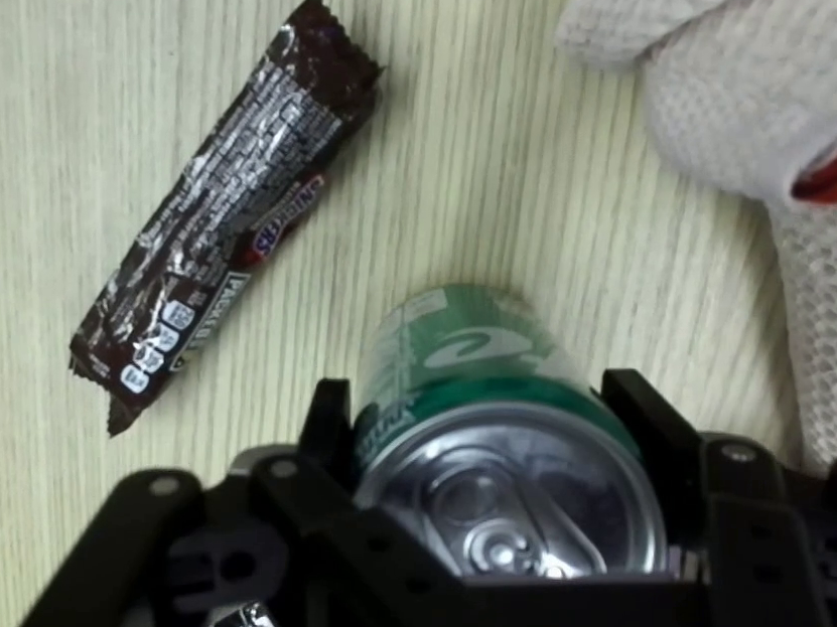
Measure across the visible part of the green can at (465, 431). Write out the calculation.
Actual span ≈ 5.0 cm
Edges: (356, 431), (625, 431)
Apparent span = 625 - 356 = 269 px
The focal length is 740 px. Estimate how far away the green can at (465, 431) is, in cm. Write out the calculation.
Distance = focal length · actual span / apparent span = 740 · 5.0 / 269 = 13.8 cm
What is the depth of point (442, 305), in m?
0.19
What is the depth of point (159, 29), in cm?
21.1
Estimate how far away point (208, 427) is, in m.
0.25
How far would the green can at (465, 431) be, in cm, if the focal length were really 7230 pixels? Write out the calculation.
Distance = focal length · actual span / apparent span = 7230 · 5.0 / 269 = 134.4 cm
